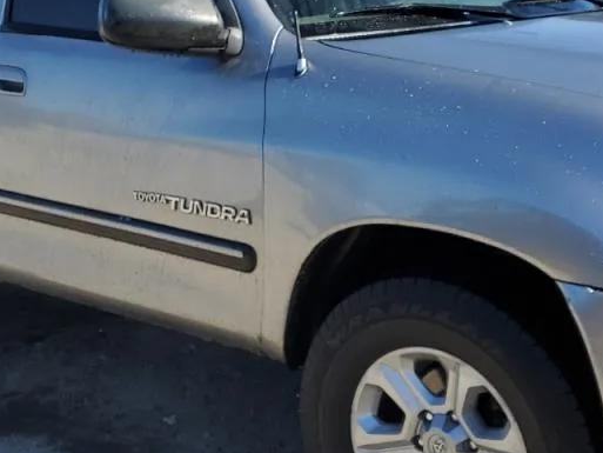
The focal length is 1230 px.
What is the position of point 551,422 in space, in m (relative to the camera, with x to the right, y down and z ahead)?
(0.58, 0.45, 2.84)

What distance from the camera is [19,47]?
4026 millimetres

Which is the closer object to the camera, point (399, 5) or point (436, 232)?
point (436, 232)

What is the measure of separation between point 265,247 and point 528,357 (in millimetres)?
849

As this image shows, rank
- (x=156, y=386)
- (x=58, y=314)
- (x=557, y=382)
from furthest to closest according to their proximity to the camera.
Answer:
(x=58, y=314) → (x=156, y=386) → (x=557, y=382)

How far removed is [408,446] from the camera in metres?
3.18

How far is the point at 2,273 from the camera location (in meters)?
4.32

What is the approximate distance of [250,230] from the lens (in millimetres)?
3393

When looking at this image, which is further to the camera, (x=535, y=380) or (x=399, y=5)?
(x=399, y=5)

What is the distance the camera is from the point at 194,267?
359 cm

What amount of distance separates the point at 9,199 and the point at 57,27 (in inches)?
23.4

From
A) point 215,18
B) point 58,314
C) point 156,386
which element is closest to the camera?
point 215,18

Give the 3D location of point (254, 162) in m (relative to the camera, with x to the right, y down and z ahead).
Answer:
(-0.13, -0.17, 3.34)

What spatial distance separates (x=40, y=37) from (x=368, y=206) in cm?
147

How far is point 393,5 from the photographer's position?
3.65m

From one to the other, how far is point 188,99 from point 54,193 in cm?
69

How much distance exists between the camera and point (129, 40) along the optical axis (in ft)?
11.1

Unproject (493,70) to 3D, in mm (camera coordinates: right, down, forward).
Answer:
(481, -393, 3071)

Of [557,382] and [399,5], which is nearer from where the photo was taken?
[557,382]

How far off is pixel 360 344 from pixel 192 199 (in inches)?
27.3

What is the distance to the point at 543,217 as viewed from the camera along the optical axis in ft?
9.09

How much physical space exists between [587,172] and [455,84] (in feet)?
1.50

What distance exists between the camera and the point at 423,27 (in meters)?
3.53
